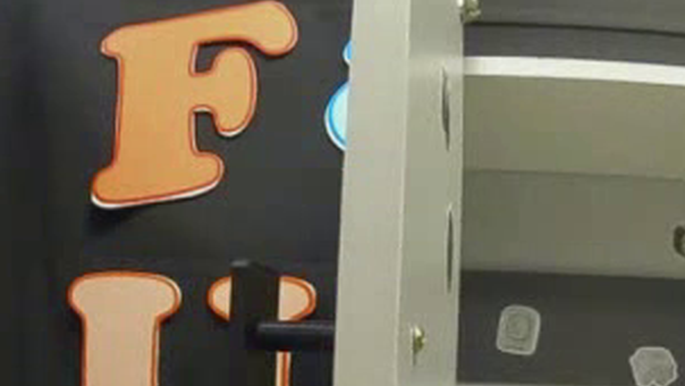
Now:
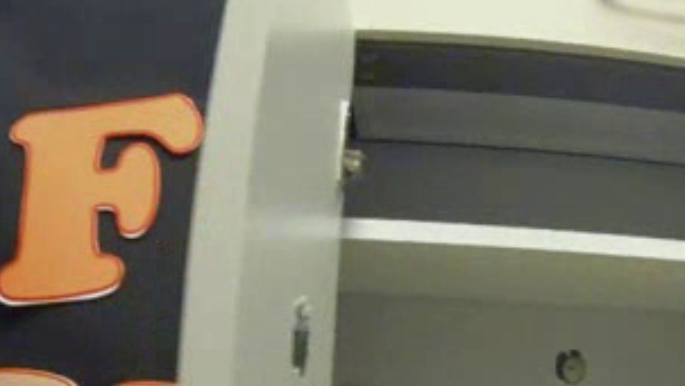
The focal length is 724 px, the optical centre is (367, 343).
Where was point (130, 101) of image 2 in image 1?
[221, 9]
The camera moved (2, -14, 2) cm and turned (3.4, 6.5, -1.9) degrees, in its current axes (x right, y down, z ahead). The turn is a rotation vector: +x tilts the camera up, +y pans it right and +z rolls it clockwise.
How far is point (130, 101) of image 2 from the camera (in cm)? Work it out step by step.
Same point in image 1: (221, 9)
Lens distortion: too large to triangulate
Estimated depth: about 90.5 cm
